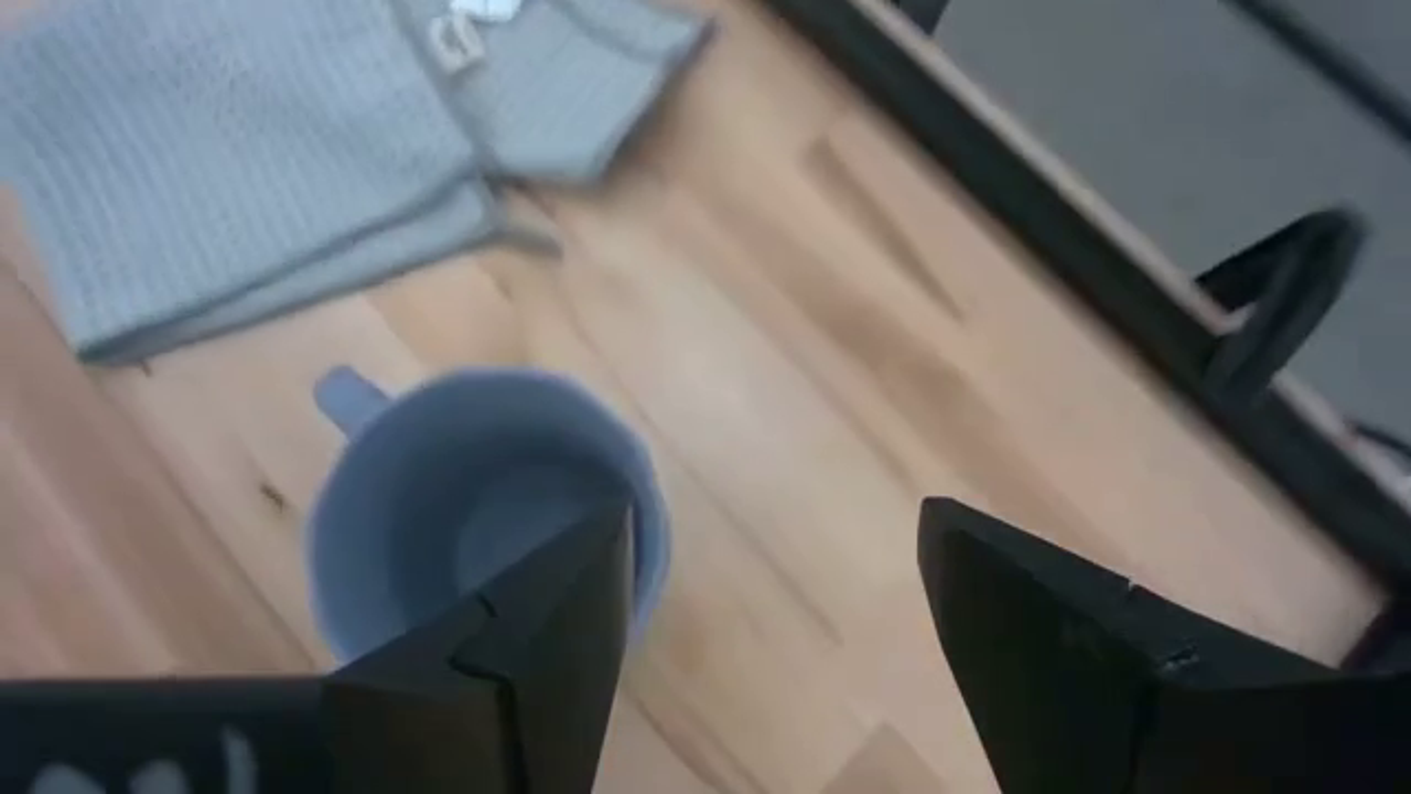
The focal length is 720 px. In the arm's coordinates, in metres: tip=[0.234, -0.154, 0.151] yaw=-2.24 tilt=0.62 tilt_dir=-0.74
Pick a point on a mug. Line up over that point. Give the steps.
Mug: pixel (481, 459)
Where the gripper would land: (709, 565)
Gap right in the image ~ -0.079 m
Gap up in the image ~ 0.032 m
Image right, in the arm's axes = (cos(yaw), sin(yaw)) = (cos(-2.24), sin(-2.24)) = (-0.620, -0.784)
Image up, in the arm's axes = (-sin(yaw), cos(yaw)) = (0.784, -0.620)
Move = gap right * image right + gap up * image up = -0.079 * (-0.620, -0.784) + 0.032 * (0.784, -0.620) = (0.074, 0.042) m
Goal = tip + move = (0.234, -0.154) + (0.074, 0.042) = (0.308, -0.112) m
Length of the move = sqrt(0.074**2 + 0.042**2) = 0.085 m
Already lined up (within 0.02 m)? 0.085 >= 0.02, so no
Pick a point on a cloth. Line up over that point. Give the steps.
Cloth: pixel (252, 155)
Where the gripper would land: (709, 565)
Gap right in the image ~ -0.194 m
Gap up in the image ~ 0.164 m
Image right, in the arm's axes = (cos(yaw), sin(yaw)) = (cos(-2.24), sin(-2.24)) = (-0.620, -0.784)
Image up, in the arm's axes = (-sin(yaw), cos(yaw)) = (0.784, -0.620)
Move = gap right * image right + gap up * image up = -0.194 * (-0.620, -0.784) + 0.164 * (0.784, -0.620) = (0.249, 0.050) m
Goal = tip + move = (0.234, -0.154) + (0.249, 0.050) = (0.483, -0.104) m
Length of the move = sqrt(0.249**2 + 0.050**2) = 0.254 m
Already lined up (within 0.02 m)? 0.254 >= 0.02, so no
